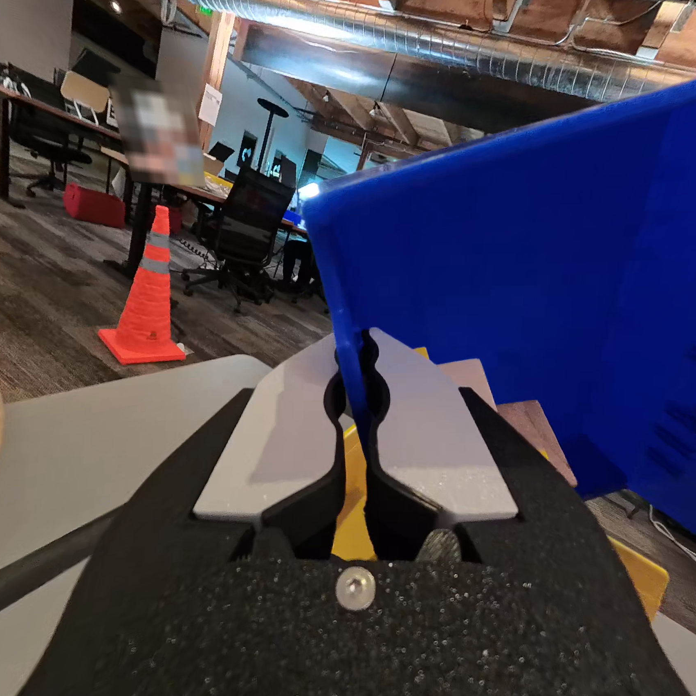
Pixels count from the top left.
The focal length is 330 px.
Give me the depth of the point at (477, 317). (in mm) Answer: 198 mm
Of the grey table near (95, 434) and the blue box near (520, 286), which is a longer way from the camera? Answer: the grey table
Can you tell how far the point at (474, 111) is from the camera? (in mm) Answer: 3617 mm
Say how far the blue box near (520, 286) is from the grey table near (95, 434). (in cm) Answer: 37.1 cm
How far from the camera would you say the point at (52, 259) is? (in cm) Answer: 230.4 cm
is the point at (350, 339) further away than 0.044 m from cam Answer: yes
